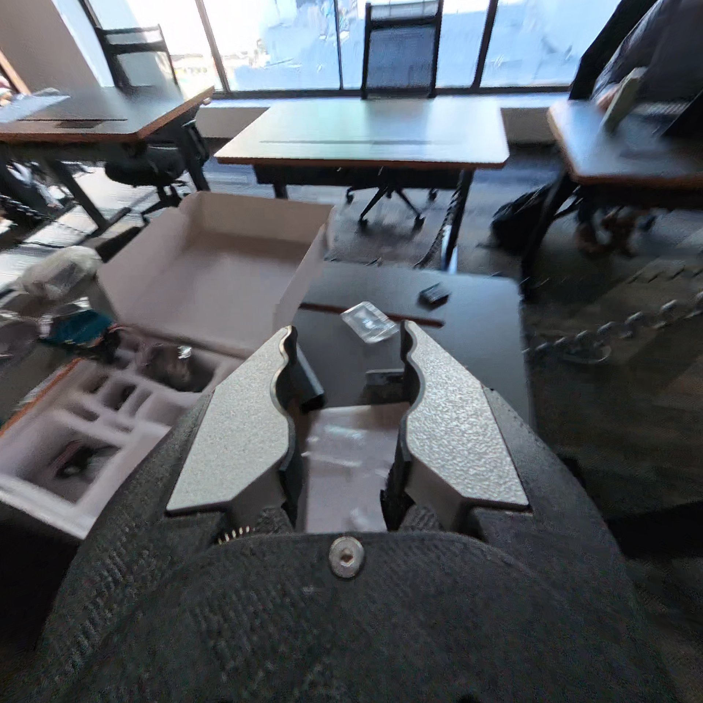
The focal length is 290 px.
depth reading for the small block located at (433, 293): 65.2 cm
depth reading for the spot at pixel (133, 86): 183.6 cm
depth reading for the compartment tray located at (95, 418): 48.9 cm
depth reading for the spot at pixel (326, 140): 131.1 cm
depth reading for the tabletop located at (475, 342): 58.0 cm
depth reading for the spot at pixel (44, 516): 35.2 cm
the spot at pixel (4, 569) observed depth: 38.0 cm
